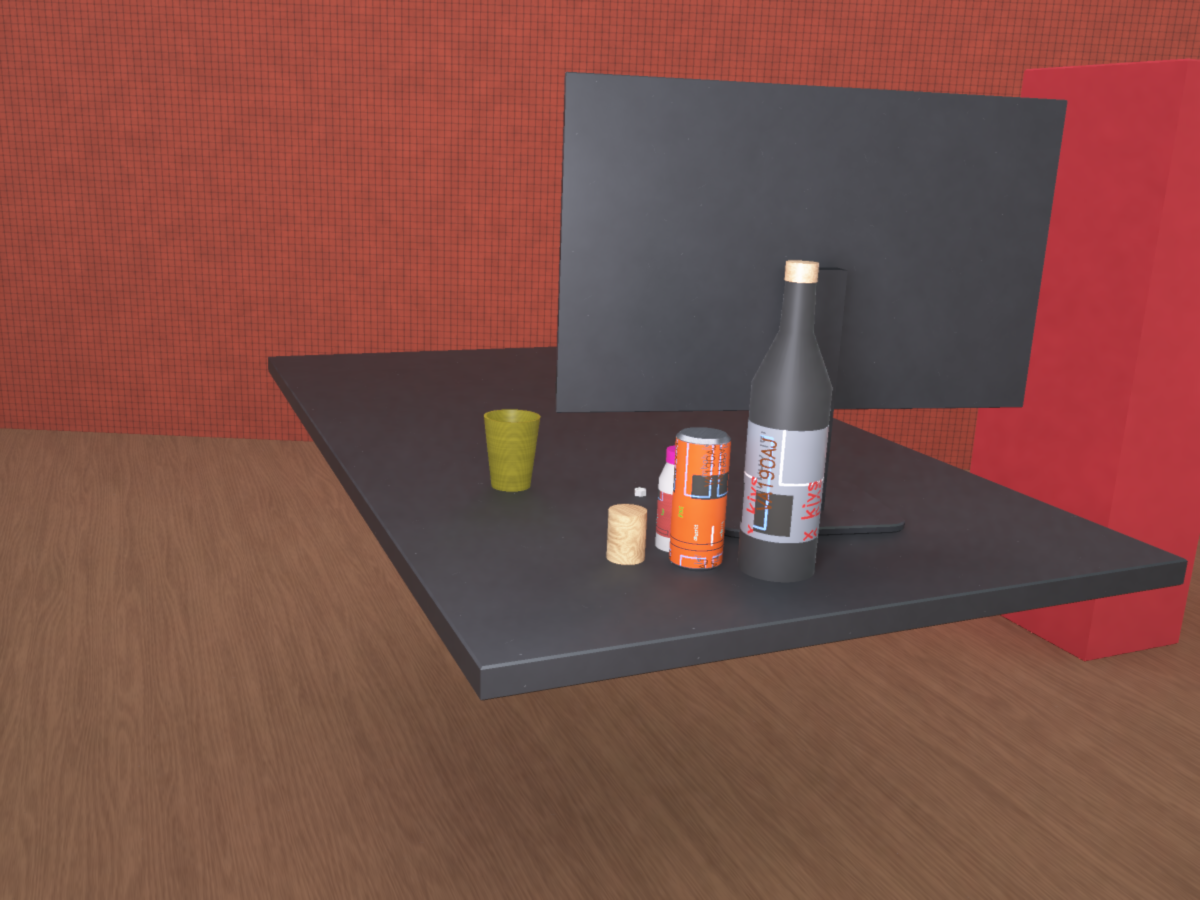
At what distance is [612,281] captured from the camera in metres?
1.140

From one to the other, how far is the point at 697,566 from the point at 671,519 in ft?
0.173

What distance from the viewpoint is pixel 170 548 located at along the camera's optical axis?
3007mm

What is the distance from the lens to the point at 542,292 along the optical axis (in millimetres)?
3956

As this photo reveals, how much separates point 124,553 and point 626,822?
1.760 metres

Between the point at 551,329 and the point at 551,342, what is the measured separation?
48mm

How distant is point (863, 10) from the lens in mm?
3686

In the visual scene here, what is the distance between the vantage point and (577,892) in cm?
168.5

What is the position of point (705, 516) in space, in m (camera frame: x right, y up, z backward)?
(0.101, -0.064, -1.049)

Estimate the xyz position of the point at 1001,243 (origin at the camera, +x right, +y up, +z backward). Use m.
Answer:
(0.449, 0.231, -1.222)

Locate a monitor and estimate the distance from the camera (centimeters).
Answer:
(799, 185), 115.5 centimeters

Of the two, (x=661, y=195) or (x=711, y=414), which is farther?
(x=711, y=414)

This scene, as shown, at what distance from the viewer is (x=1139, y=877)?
1776 millimetres

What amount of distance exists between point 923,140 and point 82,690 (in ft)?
6.366

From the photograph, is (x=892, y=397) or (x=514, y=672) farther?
(x=892, y=397)

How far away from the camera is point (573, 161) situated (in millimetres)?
1099

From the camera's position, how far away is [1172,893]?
5.709 ft

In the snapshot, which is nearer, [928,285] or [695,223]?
[695,223]

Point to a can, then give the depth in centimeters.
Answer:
(699, 498), 104.4 centimeters
